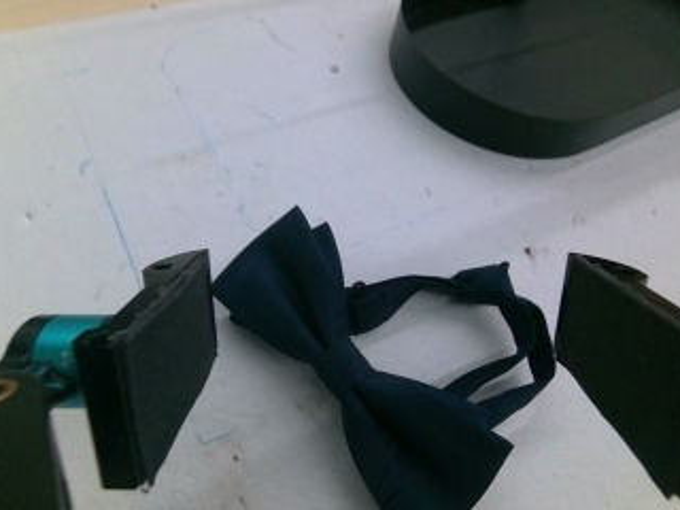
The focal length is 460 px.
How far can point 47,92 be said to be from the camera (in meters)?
0.241

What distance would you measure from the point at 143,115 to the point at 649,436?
249 mm

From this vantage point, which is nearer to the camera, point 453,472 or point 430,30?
point 453,472

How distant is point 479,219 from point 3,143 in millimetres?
236

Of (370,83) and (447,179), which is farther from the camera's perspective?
(370,83)

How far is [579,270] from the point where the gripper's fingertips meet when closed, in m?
0.044

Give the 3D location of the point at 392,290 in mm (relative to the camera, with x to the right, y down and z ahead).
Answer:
(21, 14, 189)

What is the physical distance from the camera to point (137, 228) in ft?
0.677

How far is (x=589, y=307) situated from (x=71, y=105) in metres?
0.256

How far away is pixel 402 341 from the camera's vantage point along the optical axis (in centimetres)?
19.4

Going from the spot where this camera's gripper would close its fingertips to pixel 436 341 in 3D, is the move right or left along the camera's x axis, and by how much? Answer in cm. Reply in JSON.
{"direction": "right", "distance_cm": 3.1}

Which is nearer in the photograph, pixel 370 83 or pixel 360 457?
pixel 360 457

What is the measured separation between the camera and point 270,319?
0.567 feet

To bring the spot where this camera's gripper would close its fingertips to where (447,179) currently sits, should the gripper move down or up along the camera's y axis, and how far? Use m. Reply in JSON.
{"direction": "up", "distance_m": 0.047}

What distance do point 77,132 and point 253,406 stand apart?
165 mm

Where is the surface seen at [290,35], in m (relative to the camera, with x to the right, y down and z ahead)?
(-0.031, -0.139, 0.290)

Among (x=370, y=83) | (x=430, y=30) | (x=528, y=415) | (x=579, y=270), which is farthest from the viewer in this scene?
(x=430, y=30)

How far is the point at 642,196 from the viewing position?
256 mm

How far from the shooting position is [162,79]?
257 mm

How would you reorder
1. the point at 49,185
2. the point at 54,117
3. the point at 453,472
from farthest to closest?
1. the point at 54,117
2. the point at 49,185
3. the point at 453,472

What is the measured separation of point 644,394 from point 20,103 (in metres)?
0.286

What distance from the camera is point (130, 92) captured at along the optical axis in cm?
24.9

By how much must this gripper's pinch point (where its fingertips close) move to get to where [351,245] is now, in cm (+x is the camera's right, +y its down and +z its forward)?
(-0.4, -1.2, 10.2)

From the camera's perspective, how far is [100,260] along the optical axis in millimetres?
196

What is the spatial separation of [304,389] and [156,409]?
11.0 centimetres

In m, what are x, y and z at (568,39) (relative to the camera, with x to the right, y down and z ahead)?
(0.163, -0.154, 0.327)

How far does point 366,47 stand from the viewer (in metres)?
0.293
